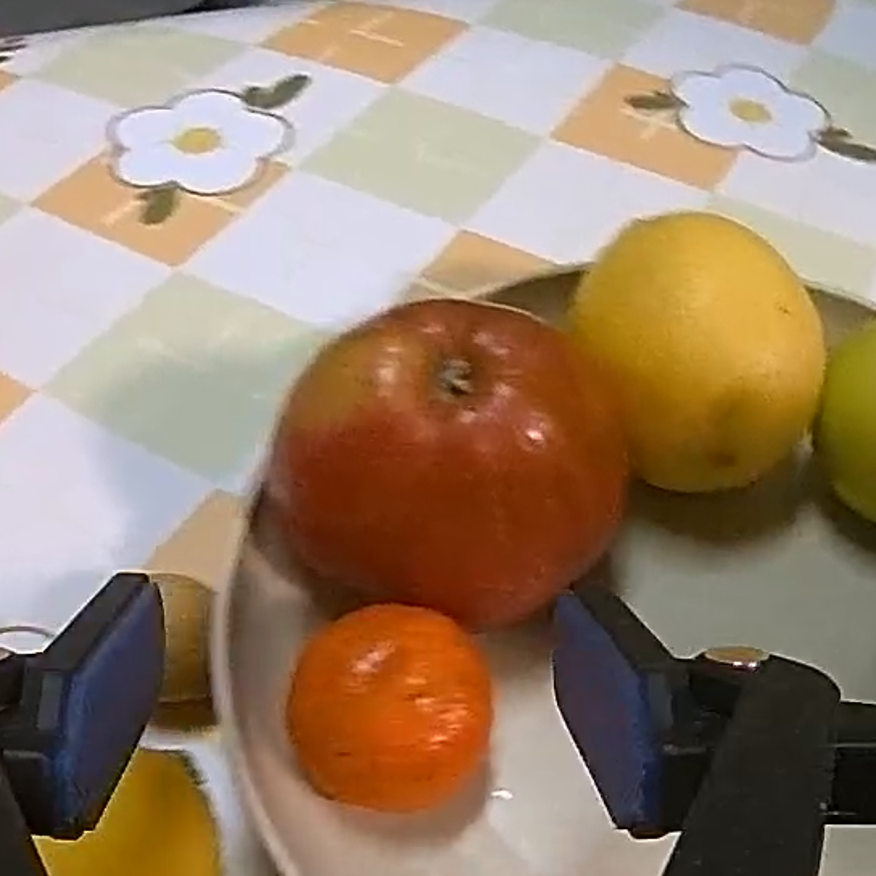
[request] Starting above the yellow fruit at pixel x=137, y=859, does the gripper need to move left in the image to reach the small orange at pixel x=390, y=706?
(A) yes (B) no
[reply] (B) no
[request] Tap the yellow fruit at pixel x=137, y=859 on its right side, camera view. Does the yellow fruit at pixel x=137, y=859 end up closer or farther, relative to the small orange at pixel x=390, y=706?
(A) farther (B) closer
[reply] (A) farther
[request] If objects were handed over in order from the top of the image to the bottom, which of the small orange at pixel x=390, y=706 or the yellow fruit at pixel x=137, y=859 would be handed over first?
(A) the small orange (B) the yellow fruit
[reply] (A) the small orange
